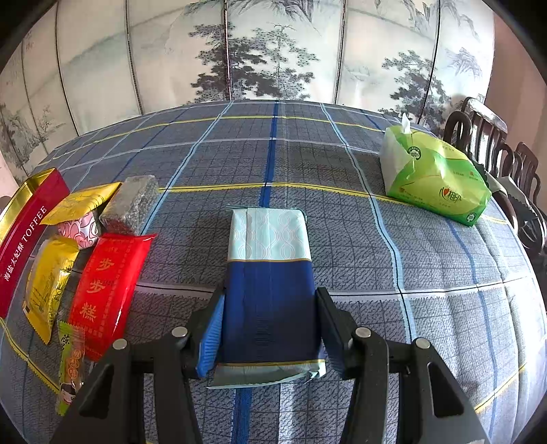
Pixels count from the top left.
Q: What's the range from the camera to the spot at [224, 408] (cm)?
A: It's about 8.2 centimeters away.
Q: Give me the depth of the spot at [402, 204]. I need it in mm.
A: Somewhere near 186 millimeters.
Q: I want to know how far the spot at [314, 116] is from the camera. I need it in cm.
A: It's roughly 34.5 centimeters from the lens.
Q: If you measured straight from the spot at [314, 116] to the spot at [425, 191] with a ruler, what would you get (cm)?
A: It's about 26.6 centimeters.
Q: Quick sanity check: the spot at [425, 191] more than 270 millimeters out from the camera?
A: no
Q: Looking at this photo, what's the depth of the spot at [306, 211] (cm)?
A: It's 17.5 centimeters away.
